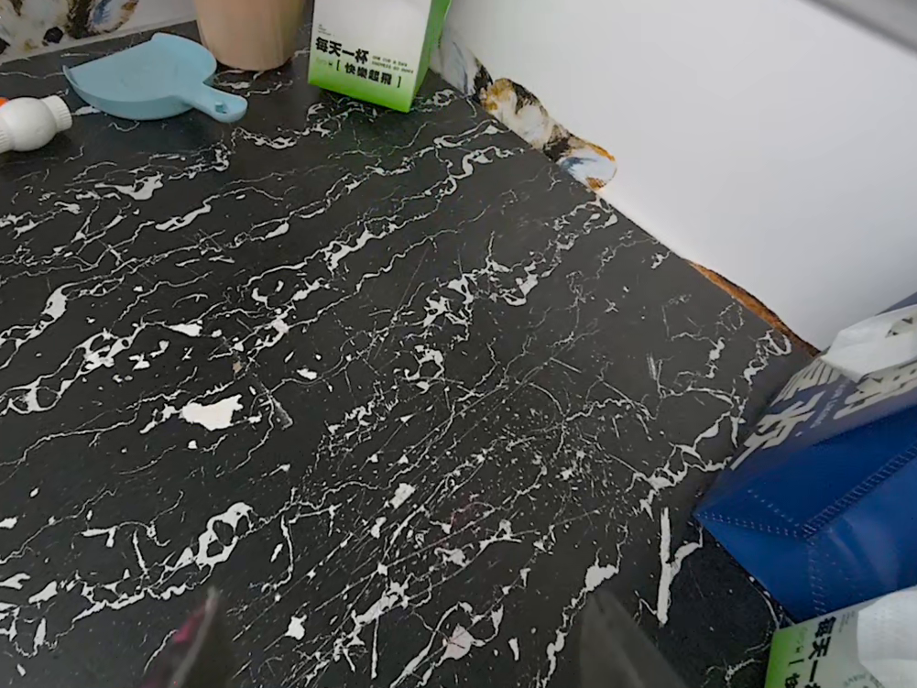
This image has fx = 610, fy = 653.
the takeout bag seen at (x=909, y=442) sideways distance from gripper = Right: 0.274 m.
the takeout bag seen at (x=909, y=442) axial distance ahead of gripper = 0.205 m.
